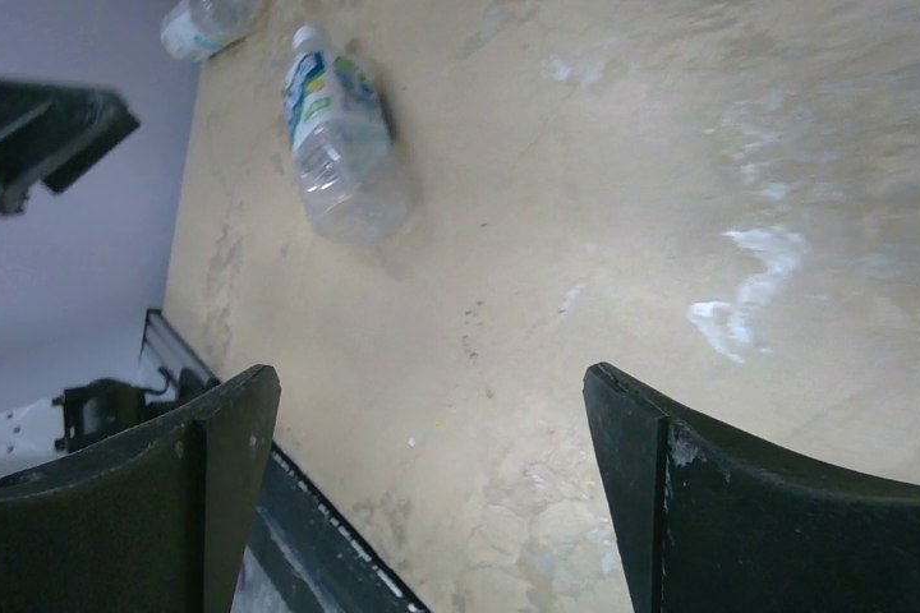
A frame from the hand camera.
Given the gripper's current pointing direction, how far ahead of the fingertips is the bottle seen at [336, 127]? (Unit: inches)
Approximately 10.4 in.
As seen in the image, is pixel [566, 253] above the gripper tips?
Yes.
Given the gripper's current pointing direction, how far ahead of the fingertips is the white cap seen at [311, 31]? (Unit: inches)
Approximately 14.7 in.
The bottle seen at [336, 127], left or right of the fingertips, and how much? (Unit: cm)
Probably 6.8 cm to the left.
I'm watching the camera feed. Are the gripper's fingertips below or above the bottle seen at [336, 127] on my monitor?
The gripper's fingertips appear below the bottle seen at [336, 127] in the photo.
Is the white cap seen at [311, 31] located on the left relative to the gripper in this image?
yes
